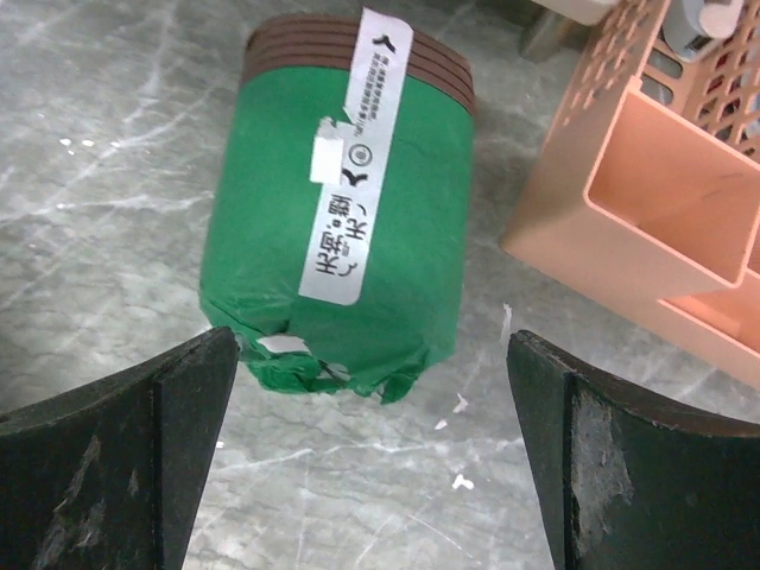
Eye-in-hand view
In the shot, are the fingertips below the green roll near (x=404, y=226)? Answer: yes
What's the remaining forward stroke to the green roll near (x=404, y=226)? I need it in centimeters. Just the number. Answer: 3.6
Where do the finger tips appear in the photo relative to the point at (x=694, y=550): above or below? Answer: above
